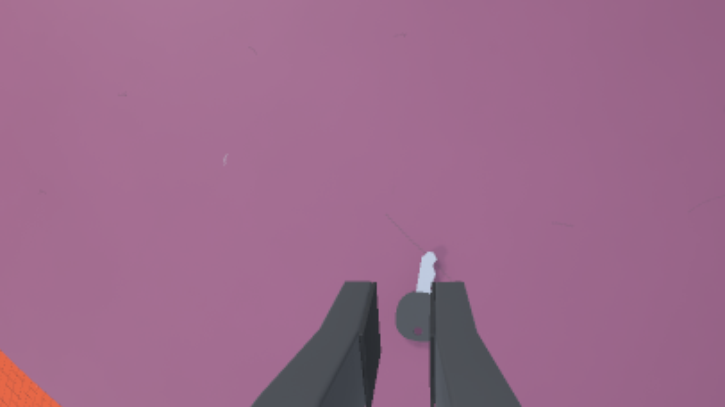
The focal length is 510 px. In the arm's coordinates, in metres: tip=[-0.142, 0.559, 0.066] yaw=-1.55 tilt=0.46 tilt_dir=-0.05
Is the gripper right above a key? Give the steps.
Key: at (416, 304)
Spot straight below the gripper: (413, 297)
Offset right in the picture ≈ 0.002 m
Offset up in the picture ≈ -0.003 m
Picture right, in the arm's axes = (cos(yaw), sin(yaw)) = (cos(-1.55), sin(-1.55)) = (0.021, -1.000)
Picture up, in the arm's axes = (-sin(yaw), cos(yaw)) = (1.000, 0.021)
Move = offset right × picture right + offset up × picture up = 0.002 × (0.021, -1.000) + (-0.003) × (1.000, 0.021) = (-0.003, -0.002) m
Goal = tip + move = (-0.142, 0.559) + (-0.003, -0.002) = (-0.145, 0.557) m
Length of the move = √((-0.003)² + (-0.002)²) = 0.004 m
Lined up (within 0.02 m)? 0.004 < 0.02, so yes
